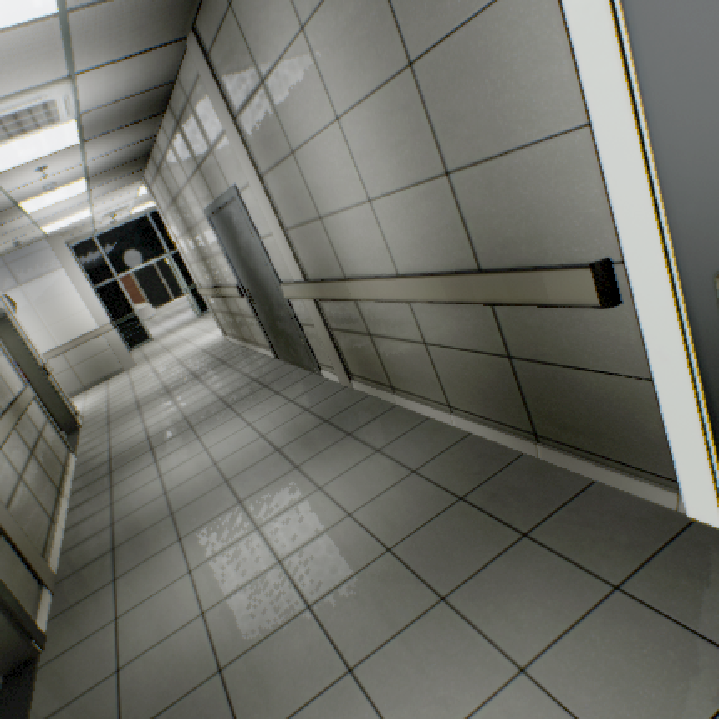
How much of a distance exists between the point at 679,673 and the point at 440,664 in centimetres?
81

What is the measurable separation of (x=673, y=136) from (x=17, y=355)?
890cm

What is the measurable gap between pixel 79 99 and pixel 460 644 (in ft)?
16.6

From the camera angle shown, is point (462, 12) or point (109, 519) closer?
point (462, 12)

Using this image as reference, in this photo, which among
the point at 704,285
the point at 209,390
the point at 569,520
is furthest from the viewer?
the point at 209,390

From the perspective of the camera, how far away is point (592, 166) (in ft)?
6.23

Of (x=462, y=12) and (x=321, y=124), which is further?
(x=321, y=124)

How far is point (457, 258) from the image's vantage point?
2812mm

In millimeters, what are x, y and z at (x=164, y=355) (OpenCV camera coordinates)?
(-4479, -71, 12119)

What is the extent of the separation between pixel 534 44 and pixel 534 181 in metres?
0.47

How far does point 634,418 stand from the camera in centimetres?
229

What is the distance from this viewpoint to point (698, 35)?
56.9 inches

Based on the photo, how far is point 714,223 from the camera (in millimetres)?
1628

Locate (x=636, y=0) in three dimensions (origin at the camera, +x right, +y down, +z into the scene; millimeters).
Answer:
(751, -972, 1529)

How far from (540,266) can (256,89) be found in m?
2.67

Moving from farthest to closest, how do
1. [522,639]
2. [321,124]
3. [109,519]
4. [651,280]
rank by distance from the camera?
1. [109,519]
2. [321,124]
3. [522,639]
4. [651,280]

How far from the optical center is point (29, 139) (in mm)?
5004

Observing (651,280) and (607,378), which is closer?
(651,280)

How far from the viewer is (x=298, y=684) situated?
222cm

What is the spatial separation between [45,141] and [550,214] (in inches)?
205

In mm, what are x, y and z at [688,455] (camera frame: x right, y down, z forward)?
(1271, 378, 2109)

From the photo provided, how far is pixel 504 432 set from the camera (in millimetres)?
3236

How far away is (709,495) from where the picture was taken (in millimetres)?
2113
